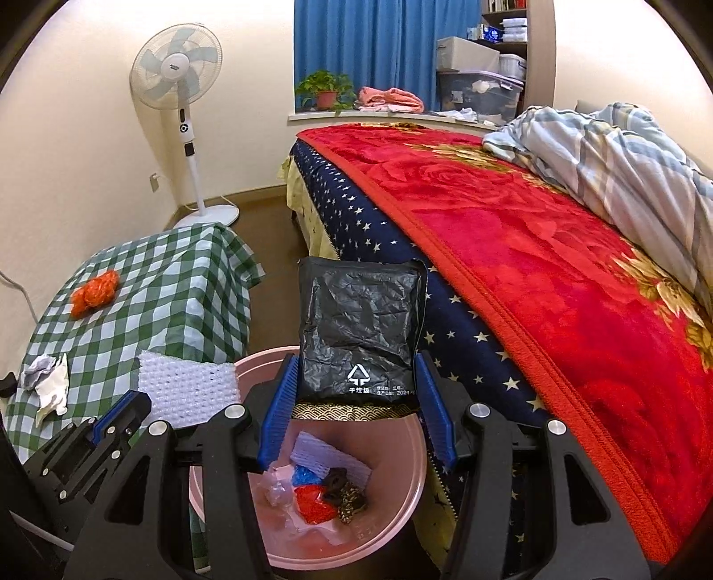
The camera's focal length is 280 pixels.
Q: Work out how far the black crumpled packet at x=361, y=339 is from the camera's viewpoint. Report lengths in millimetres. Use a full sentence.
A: The depth of the black crumpled packet at x=361, y=339 is 121 millimetres.
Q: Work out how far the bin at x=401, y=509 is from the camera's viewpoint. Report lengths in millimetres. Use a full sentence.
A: The depth of the bin at x=401, y=509 is 184 millimetres.
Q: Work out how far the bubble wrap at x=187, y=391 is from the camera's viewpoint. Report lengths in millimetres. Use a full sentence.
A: The depth of the bubble wrap at x=187, y=391 is 171 millimetres.
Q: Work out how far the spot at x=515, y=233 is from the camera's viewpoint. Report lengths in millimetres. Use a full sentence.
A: The depth of the spot at x=515, y=233 is 243 millimetres.
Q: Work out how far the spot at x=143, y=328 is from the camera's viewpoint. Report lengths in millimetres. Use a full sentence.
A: The depth of the spot at x=143, y=328 is 305 millimetres.
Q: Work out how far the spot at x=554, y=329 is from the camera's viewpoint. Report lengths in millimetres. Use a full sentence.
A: The depth of the spot at x=554, y=329 is 150 millimetres.
